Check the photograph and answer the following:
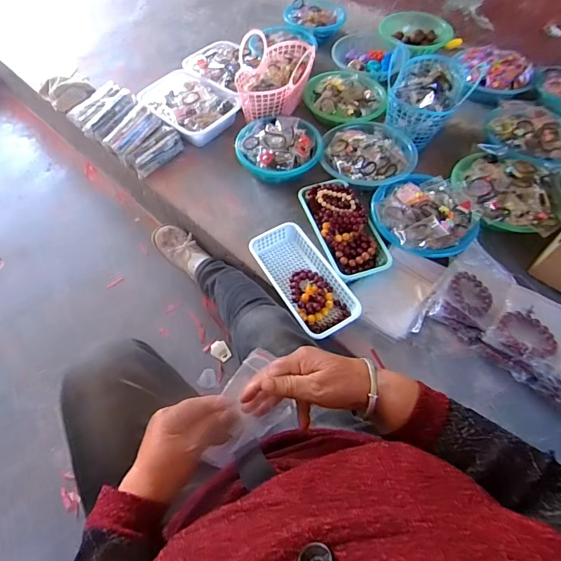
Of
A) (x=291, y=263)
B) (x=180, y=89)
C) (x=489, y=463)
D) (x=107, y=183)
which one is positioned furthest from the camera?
(x=107, y=183)

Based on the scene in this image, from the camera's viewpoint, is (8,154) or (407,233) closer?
(407,233)

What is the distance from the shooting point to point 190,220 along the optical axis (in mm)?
966

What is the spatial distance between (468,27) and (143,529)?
66.42 inches

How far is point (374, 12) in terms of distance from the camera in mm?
1499

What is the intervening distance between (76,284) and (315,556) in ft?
3.283

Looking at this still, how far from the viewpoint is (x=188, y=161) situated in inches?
42.84

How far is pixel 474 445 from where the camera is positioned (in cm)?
40.1

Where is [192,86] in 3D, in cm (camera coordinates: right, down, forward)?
(-26.7, -58.7, 109.0)

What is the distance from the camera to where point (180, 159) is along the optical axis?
109.6 cm

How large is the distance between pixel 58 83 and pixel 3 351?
83.4 cm

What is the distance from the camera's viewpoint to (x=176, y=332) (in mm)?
1014

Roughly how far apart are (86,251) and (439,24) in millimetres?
1433

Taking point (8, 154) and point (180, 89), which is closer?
point (180, 89)

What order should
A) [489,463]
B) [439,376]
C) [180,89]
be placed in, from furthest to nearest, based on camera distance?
[180,89] > [439,376] > [489,463]

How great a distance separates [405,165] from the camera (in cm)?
95.6

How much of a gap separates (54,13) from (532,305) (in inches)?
80.29

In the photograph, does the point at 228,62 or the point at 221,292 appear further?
the point at 228,62

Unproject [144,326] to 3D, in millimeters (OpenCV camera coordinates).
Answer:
(-362, 117, 1015)

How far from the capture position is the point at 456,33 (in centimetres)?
139.1

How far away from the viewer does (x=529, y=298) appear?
0.813 meters

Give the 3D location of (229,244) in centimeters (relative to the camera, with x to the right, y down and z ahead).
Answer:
(-12.5, -8.9, 91.6)

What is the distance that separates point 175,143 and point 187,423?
33.21 inches
